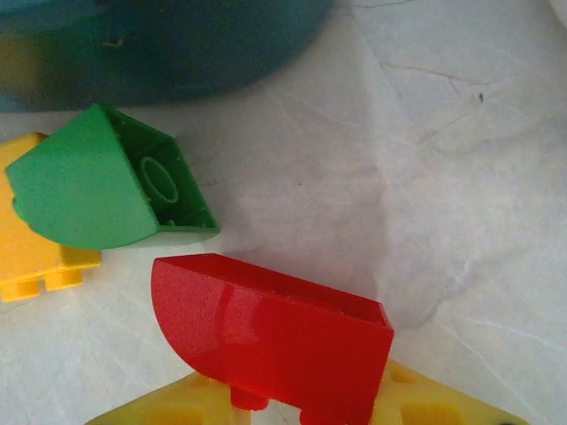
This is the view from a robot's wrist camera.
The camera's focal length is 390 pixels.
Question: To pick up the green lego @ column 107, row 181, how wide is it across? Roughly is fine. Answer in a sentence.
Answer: The breadth of the green lego @ column 107, row 181 is about 4cm.

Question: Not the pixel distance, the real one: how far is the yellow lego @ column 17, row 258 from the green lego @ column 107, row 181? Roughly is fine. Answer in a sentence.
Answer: The green lego @ column 107, row 181 lies at a distance from the yellow lego @ column 17, row 258 of about 5cm.

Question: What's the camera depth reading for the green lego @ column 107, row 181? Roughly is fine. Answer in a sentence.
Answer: The range from the camera to the green lego @ column 107, row 181 is 8cm.

